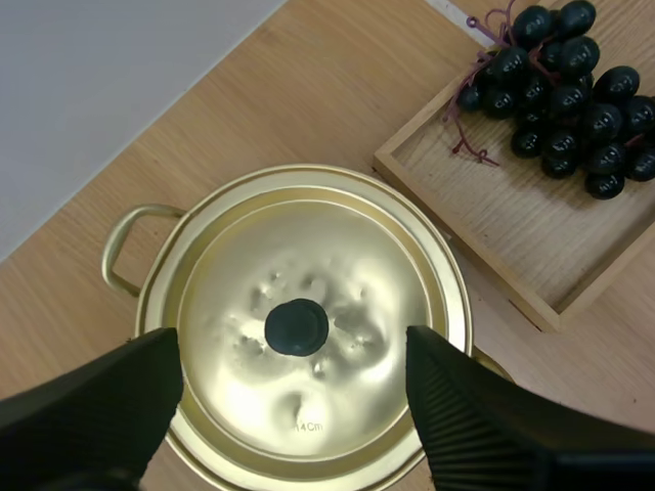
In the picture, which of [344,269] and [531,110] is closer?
[344,269]

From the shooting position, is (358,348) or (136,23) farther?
(136,23)

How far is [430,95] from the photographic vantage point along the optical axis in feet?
0.959

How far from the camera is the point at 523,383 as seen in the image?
0.255m

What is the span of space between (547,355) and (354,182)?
0.562 ft

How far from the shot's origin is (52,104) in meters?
0.321

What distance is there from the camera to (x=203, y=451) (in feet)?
0.644

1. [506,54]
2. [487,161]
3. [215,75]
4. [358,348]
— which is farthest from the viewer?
[215,75]

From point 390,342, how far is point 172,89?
10.00 inches

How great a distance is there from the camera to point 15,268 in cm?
29.9

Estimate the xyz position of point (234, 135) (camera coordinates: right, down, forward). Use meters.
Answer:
(-0.074, -0.079, 0.301)

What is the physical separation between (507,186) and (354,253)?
0.428 feet

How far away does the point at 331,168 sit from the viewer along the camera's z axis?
210 millimetres

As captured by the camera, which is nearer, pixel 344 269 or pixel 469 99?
pixel 344 269

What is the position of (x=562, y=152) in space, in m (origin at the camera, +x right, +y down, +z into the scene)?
(0.136, -0.051, 0.234)

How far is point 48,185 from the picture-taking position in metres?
0.307

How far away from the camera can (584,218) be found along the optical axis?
0.853ft

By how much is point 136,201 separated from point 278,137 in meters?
0.117

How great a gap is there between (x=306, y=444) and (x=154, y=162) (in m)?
0.229

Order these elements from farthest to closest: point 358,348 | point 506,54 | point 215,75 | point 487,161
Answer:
1. point 215,75
2. point 487,161
3. point 506,54
4. point 358,348

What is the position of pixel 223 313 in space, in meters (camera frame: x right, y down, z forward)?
(-0.056, 0.038, 0.207)

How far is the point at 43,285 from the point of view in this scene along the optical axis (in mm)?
295

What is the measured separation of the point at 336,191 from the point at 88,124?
0.756 ft
